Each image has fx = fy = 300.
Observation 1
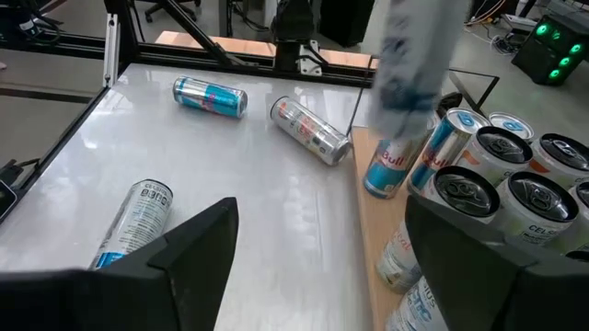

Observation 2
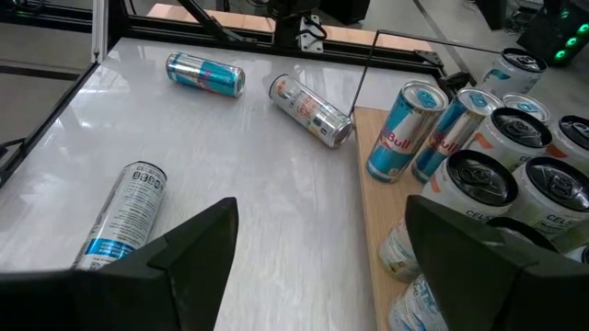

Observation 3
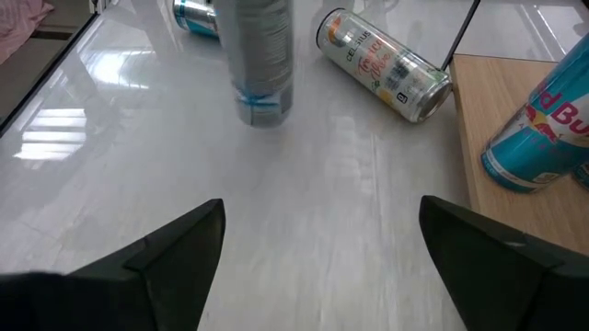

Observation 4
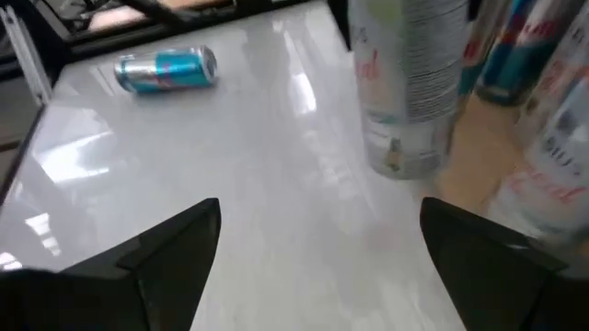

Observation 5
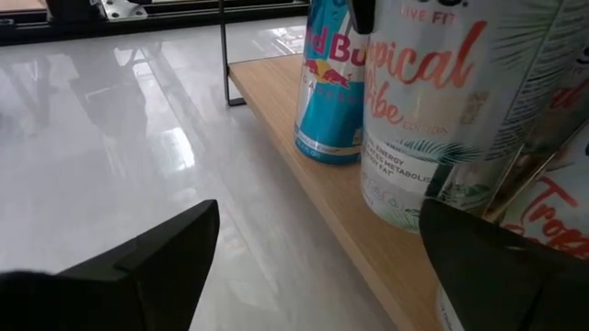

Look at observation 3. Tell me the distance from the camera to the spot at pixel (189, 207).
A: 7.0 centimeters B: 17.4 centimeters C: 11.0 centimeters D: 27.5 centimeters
D
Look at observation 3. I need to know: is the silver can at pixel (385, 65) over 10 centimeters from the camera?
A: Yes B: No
A
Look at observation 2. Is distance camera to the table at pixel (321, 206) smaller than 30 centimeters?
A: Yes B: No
B
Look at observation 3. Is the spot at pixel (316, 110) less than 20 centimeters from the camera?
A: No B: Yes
A
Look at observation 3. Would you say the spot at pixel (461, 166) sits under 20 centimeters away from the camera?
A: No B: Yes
A
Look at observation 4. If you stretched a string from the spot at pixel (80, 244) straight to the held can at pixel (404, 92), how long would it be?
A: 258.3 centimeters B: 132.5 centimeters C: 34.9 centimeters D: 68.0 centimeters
C
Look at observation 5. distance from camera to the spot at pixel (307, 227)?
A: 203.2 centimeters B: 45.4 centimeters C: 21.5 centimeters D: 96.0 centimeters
C
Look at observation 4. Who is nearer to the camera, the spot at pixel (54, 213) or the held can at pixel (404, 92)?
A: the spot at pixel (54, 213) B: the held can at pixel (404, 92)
B
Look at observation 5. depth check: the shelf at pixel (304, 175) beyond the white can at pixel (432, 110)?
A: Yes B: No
A
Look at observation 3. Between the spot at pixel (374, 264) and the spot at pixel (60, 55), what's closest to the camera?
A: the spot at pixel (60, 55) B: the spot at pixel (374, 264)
B
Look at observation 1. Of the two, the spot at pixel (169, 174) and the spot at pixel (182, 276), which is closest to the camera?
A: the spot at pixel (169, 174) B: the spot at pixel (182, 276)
B
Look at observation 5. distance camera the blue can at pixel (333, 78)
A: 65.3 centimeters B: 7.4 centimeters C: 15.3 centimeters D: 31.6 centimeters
C
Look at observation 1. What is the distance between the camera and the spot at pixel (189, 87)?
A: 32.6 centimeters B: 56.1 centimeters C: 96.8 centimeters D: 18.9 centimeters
B
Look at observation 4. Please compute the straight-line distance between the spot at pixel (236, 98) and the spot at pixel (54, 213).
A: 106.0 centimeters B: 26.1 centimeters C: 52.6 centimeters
B
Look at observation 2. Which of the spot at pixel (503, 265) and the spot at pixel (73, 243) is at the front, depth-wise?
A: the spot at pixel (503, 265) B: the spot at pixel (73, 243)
A
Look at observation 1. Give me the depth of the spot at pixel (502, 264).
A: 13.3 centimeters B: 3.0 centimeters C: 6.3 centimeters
C
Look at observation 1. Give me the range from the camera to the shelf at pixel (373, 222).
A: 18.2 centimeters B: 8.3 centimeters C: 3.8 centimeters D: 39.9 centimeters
D
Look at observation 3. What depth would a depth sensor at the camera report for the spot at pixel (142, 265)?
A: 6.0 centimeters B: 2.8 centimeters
A
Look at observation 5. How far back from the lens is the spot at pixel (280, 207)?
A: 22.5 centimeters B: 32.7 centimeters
A
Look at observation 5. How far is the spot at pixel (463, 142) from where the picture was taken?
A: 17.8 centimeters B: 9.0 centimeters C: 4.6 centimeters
B
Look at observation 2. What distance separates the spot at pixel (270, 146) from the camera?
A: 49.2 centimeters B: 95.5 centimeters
A
